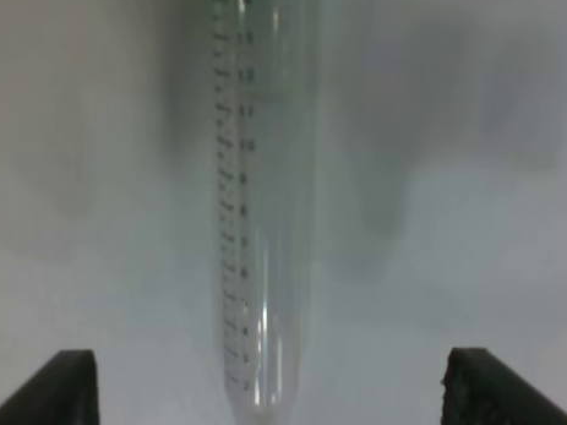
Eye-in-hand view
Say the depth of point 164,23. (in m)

around 0.141 m

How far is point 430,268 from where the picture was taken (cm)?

around 15.6 cm

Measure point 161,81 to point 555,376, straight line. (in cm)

around 10.4 cm

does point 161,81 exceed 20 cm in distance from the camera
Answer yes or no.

no

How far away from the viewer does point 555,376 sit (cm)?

around 16.3 cm

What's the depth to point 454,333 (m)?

around 0.160 m

